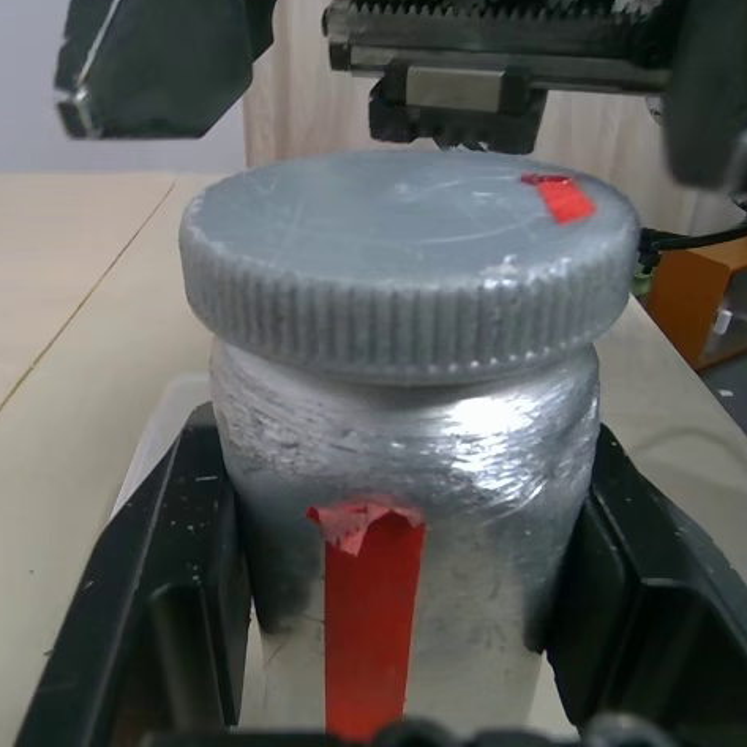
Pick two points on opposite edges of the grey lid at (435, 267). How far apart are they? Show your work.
Real span: about 4.2 cm
Edge pixels: (183, 267), (632, 267)
Span in pixels = 632 - 183 = 449 px
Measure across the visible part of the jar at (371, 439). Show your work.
Real span: about 3.9 cm
Edge pixels: (221, 435), (593, 445)
Span in pixels = sqrt((593 - 221)^2 + (445 - 435)^2) = 372 px
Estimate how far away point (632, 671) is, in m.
0.064
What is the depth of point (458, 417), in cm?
5.5
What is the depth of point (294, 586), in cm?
6.9
